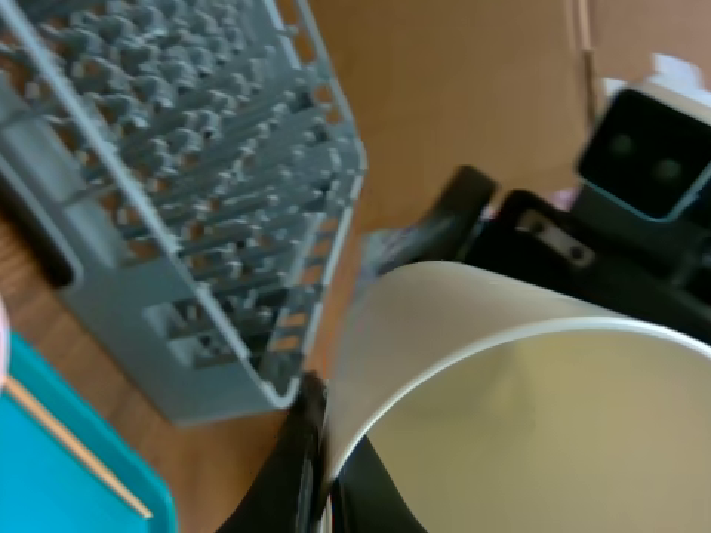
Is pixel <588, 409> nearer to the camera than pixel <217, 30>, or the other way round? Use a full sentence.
Looking at pixel <217, 30> and pixel <588, 409>, what sits nearer the lens is pixel <588, 409>.
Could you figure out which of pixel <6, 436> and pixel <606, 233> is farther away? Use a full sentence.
When pixel <6, 436> and pixel <606, 233> are compared by camera distance, the farther is pixel <6, 436>.
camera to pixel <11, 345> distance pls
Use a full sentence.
The depth of pixel <11, 345> is 10.6 inches.
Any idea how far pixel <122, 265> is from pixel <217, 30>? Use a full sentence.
Pixel <122, 265> and pixel <217, 30> are 15.1 inches apart.
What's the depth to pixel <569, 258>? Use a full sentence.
Relative to the camera, pixel <569, 258> sits at a depth of 8.6 inches.
